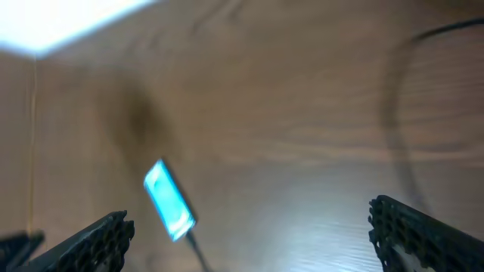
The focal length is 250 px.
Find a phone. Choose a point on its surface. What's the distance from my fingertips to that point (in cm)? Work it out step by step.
Where the fingertips would meet: at (239, 224), depth: about 9.5 cm
Phone: at (175, 214), depth: about 45.8 cm
Forward = object depth - fingertip depth = 45.8 - 9.5 = 36.3 cm
Right of the fingertips: about -11.9 cm
Down from the fingertips: about 11.4 cm
Straight-line distance = sqrt(forward^2 + right^2 + down^2) = sqrt(36.3^2 + (-11.9)^2 + 11.4^2) = 39.9 cm
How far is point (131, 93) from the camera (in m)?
0.553
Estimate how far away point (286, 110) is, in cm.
36.3
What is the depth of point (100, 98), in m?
0.618
